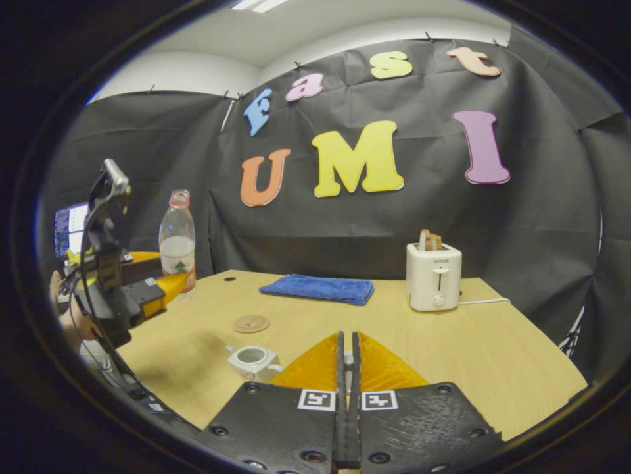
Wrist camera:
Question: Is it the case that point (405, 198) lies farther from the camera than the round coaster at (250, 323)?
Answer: yes

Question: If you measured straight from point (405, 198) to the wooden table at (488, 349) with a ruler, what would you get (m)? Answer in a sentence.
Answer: It's about 0.559 m.

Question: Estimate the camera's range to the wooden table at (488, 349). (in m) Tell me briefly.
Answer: About 0.216 m.

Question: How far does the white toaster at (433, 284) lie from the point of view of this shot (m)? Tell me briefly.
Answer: Somewhere near 0.409 m.

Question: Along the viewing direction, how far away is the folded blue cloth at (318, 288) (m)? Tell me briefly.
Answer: 0.642 m from the camera.

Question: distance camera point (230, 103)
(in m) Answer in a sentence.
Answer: It's about 1.263 m away.

